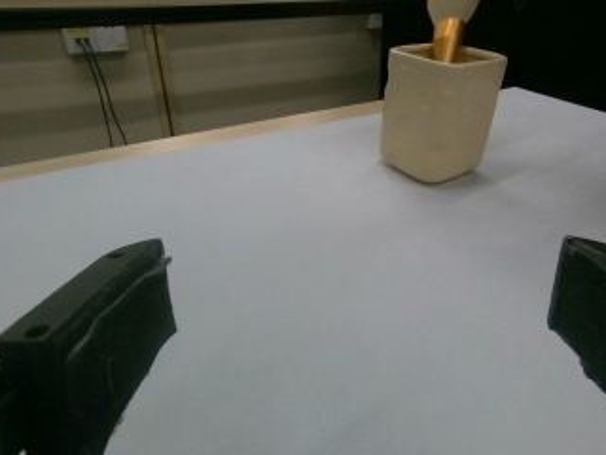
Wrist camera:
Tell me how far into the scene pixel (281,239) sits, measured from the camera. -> Pixel (281,239) sits about 308mm away.
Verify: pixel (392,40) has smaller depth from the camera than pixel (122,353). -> nope
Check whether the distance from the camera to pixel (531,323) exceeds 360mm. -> nope
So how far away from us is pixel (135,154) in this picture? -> I'd estimate 487mm.
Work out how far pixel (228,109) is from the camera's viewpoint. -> Depth: 1628mm.
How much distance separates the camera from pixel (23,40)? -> I'd estimate 1180mm.
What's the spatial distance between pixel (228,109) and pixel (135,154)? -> approx 1207mm
